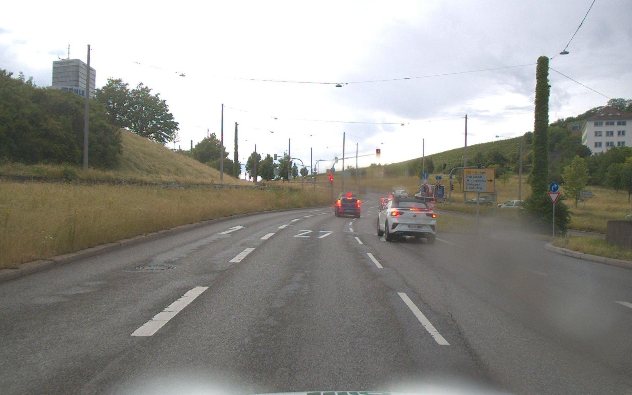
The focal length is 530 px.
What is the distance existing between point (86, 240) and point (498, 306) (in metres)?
9.29

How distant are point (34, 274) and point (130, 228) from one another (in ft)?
18.6

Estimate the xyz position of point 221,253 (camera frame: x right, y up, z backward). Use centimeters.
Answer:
(-252, -143, -1348)

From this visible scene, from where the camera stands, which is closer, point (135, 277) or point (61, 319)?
point (61, 319)

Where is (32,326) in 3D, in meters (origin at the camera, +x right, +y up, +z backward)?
(-3.21, -1.40, -5.92)

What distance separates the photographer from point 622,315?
742cm

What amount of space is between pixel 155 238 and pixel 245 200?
794 inches

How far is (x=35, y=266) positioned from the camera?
31.8 ft

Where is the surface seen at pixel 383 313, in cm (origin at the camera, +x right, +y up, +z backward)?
(82, -149, -696)

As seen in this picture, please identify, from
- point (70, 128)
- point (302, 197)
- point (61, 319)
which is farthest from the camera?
point (302, 197)

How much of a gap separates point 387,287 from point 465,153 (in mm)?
65463

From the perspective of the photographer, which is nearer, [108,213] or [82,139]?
[108,213]

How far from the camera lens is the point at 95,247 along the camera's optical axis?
1264 centimetres

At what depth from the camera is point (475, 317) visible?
7.08 m

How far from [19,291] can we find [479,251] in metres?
12.9

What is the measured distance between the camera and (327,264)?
39.4ft

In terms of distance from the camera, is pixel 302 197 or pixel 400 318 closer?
pixel 400 318

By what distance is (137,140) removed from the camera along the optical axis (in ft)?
245

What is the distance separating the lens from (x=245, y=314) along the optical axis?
6.90 metres

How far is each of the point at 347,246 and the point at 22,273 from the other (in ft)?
30.5

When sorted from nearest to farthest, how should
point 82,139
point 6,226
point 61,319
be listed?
1. point 61,319
2. point 6,226
3. point 82,139

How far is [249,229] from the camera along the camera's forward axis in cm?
2240

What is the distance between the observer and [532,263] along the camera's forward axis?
13.6 meters
